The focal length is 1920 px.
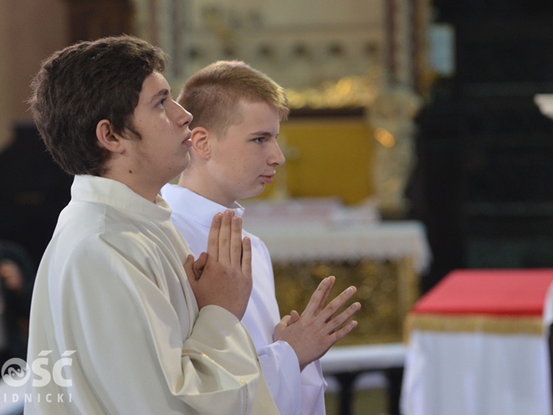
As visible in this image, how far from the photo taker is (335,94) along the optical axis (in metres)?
17.7

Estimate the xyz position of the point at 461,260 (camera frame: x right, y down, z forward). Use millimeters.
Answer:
(1709, 491, 17793)

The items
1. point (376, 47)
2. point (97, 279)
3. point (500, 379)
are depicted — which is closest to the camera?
point (97, 279)

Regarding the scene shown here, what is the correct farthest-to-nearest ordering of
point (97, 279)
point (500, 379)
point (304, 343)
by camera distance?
point (500, 379), point (304, 343), point (97, 279)

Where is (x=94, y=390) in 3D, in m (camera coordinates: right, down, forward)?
(-0.29, 0.29, 3.10)

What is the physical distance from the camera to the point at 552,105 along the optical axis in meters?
5.90

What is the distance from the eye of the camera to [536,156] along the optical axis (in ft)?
60.1

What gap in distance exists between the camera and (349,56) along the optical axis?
707 inches

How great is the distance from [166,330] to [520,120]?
15.4 m

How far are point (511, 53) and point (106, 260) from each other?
614 inches

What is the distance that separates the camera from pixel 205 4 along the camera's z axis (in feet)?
59.8

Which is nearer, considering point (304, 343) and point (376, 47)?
point (304, 343)

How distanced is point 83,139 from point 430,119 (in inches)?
587

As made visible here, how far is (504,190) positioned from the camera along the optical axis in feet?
60.2

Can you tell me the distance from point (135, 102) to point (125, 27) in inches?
628

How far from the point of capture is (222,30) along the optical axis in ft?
59.2

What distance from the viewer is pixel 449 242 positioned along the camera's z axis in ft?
58.4

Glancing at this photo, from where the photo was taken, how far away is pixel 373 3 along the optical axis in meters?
17.8

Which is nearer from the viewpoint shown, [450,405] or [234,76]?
[234,76]

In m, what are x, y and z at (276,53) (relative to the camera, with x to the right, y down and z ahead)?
(0.00, -1.45, 18.15)

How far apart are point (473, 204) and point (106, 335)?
15470 mm

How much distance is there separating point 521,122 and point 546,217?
0.94m

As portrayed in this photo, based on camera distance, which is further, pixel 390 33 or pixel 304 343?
pixel 390 33
